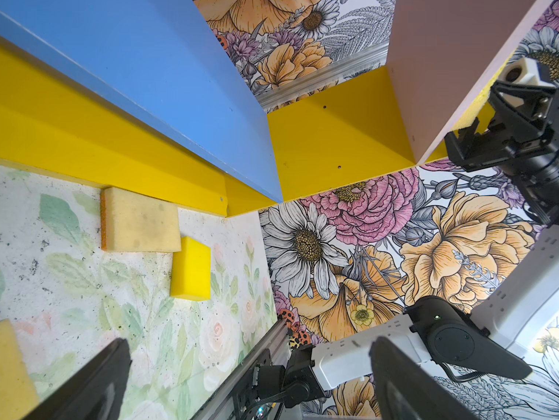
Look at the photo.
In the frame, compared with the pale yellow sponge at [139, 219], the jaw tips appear lower.
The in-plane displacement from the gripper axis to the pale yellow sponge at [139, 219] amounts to 13.9 cm left and 6.0 cm down.
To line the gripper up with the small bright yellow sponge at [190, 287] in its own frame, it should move 8.8 cm left and 17.3 cm down.
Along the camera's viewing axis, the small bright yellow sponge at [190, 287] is 37.2 cm out.
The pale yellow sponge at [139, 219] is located 26.5 cm from the end effector's fingertips.
